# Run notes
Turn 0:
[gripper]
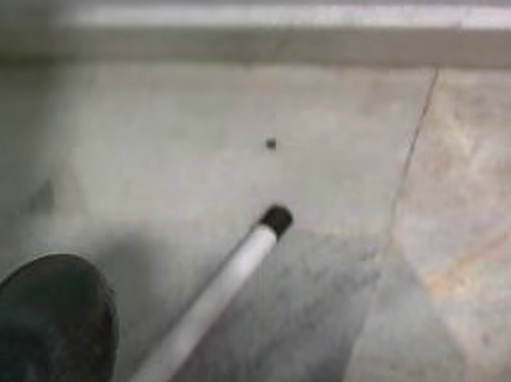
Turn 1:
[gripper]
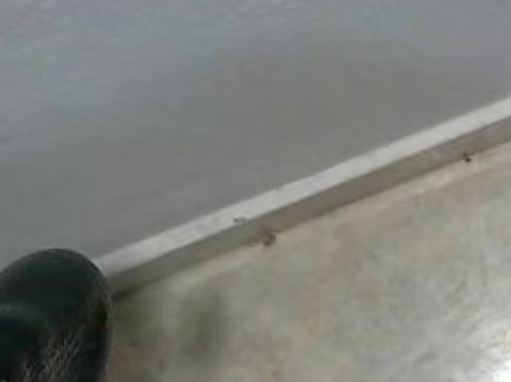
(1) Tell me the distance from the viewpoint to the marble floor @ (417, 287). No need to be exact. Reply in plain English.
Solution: 65 cm, roughly.
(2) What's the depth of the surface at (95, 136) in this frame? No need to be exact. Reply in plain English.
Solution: Maybe 37 cm.
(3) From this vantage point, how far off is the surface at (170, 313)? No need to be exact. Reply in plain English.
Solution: Roughly 68 cm.
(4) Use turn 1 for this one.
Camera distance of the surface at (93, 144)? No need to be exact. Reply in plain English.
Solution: That's 38 cm.
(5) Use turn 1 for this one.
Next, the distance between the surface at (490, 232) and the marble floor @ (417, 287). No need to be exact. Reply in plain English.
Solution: Approximately 8 cm.
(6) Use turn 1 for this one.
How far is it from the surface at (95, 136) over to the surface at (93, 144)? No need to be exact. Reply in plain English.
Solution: 1 cm or so.
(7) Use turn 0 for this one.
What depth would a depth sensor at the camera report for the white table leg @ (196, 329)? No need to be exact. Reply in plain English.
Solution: Depth: 62 cm.
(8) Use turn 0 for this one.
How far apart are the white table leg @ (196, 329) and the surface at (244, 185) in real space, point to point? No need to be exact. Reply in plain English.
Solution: roughly 17 cm
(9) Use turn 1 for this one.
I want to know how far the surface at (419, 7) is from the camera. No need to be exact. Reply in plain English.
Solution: I'd say 37 cm.
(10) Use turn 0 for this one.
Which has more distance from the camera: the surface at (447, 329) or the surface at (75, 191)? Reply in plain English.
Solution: the surface at (75, 191)
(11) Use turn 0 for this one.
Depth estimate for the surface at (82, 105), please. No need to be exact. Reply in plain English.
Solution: 81 cm.
